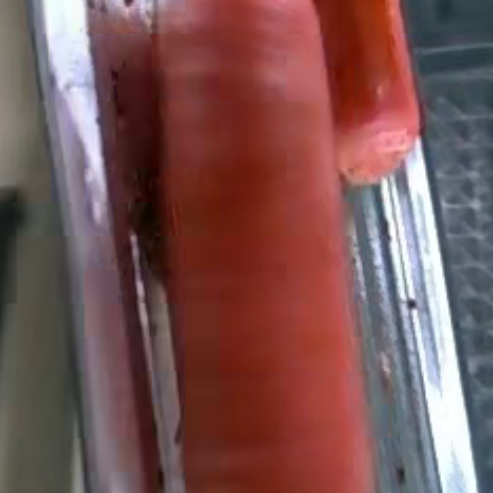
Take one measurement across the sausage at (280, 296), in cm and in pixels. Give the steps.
Real size ≈ 2.0 cm
Opposite edges: (169, 306), (348, 291)
Size in pixels = √((348 - 169)² + (306 - 291)²) = 180 px
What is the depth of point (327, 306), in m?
0.084
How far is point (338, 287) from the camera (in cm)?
8.9
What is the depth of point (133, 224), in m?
0.091
